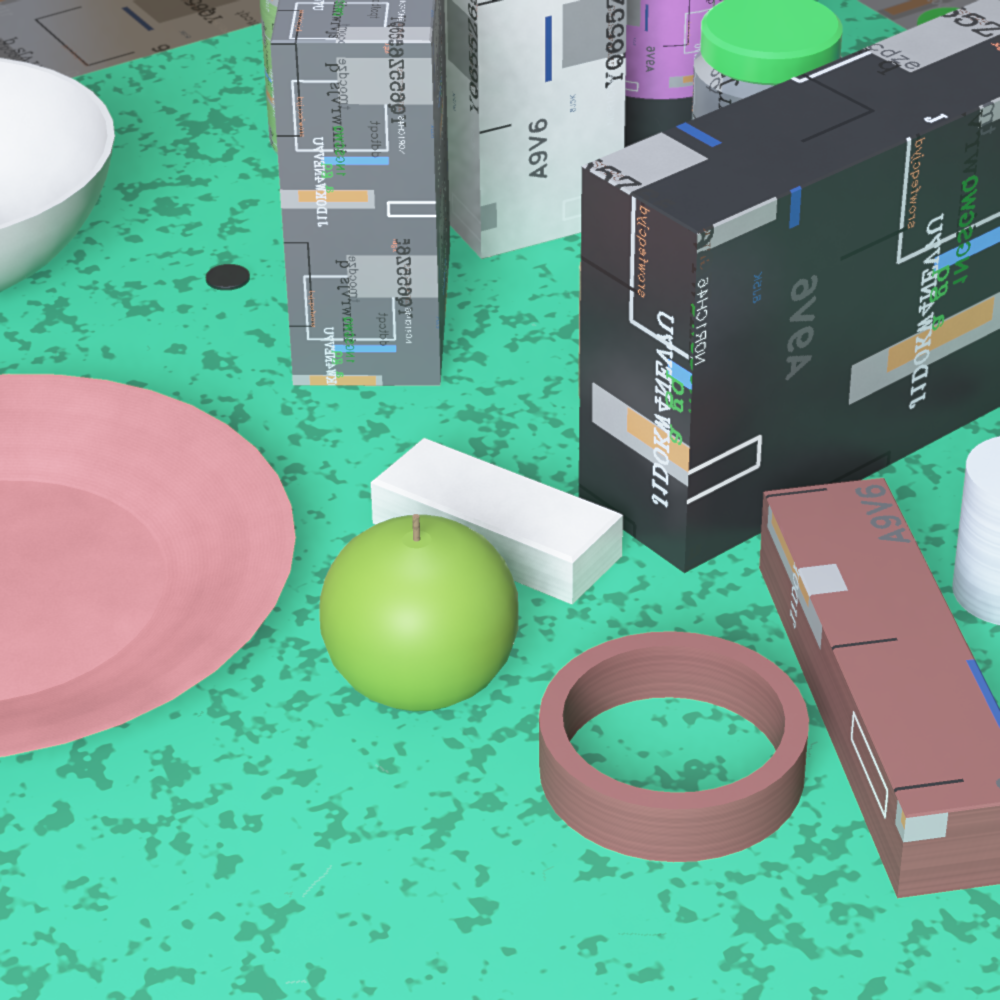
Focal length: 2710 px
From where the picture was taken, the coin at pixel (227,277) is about 1.200 m away.
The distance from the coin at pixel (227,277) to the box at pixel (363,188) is 0.142 m.
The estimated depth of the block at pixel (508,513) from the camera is 1.024 m.
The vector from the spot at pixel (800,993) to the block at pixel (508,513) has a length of 0.243 m.
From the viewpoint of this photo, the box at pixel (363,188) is 1.077 m away.
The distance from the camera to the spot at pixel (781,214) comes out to 0.965 m.
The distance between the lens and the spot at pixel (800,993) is 0.857 m.
